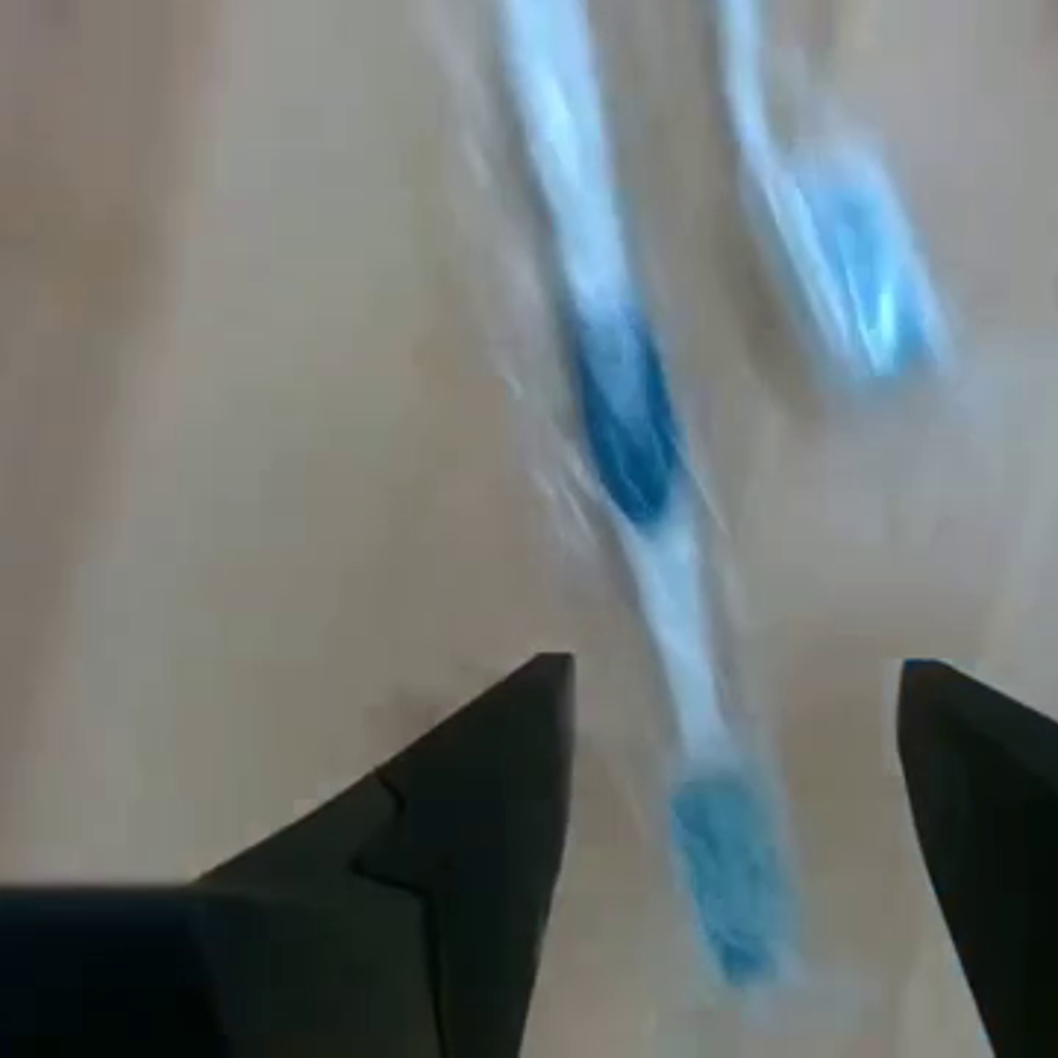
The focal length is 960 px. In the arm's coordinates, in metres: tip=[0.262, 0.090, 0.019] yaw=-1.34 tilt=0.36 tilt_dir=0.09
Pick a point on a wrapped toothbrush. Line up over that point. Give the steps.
Wrapped toothbrush: pixel (645, 559)
Where the gripper would land: (704, 657)
Error right in the picture: about -0.009 m
Error up in the picture: about 0.014 m
Picture right, in the arm's axes = (cos(yaw), sin(yaw)) = (cos(-1.34), sin(-1.34)) = (0.229, -0.973)
Picture up, in the arm's axes = (-sin(yaw), cos(yaw)) = (0.973, 0.229)
Move = error right * picture right + error up * picture up = -0.009 * (0.229, -0.973) + 0.014 * (0.973, 0.229) = (0.012, 0.012) m
New position = tip + move = (0.262, 0.090) + (0.012, 0.012) = (0.274, 0.102) m
Length of the move = sqrt(0.012^2 + 0.012^2) = 0.017 m
Lined up before moving (within 0.02 m)? 0.017 < 0.02, so yes
